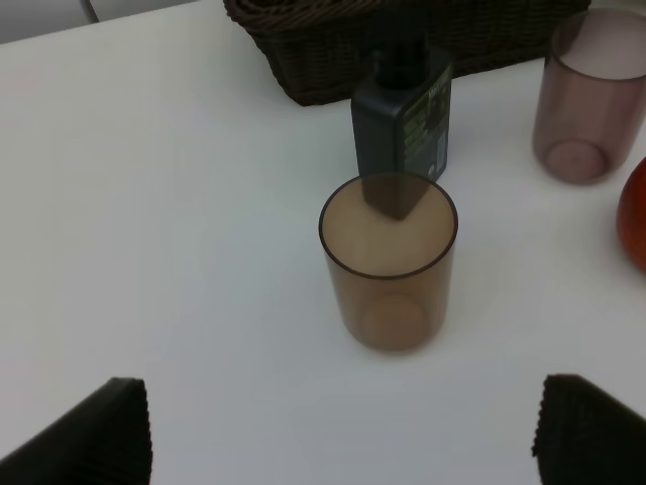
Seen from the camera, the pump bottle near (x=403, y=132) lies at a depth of 37.1 centimetres.
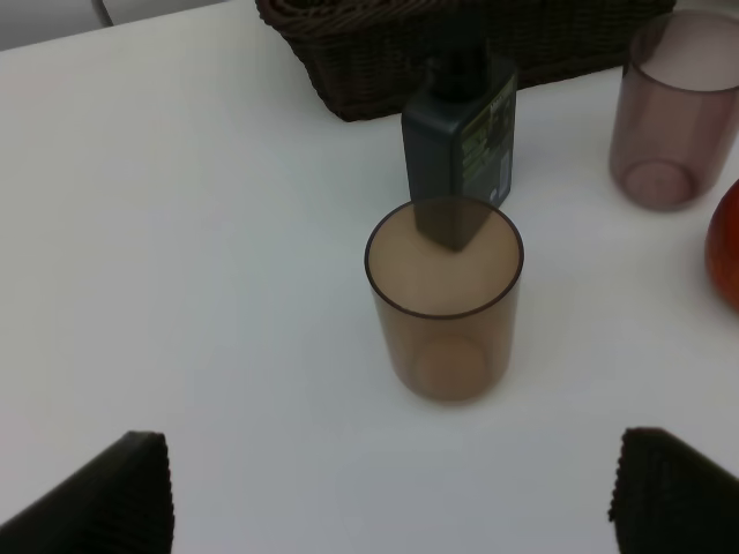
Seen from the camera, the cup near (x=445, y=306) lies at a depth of 38.3 centimetres.
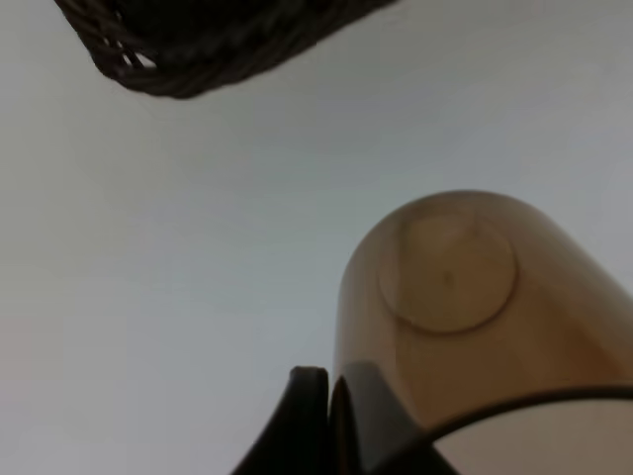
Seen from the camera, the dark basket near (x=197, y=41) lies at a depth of 19.1 centimetres.
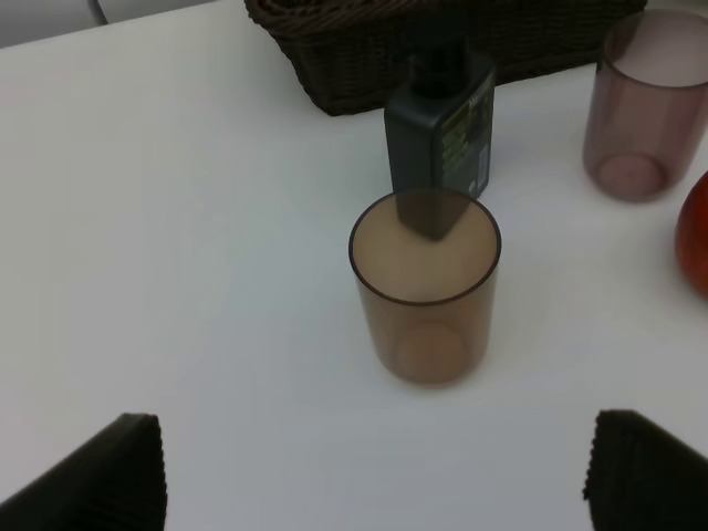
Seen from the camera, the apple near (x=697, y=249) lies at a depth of 36.3 centimetres.
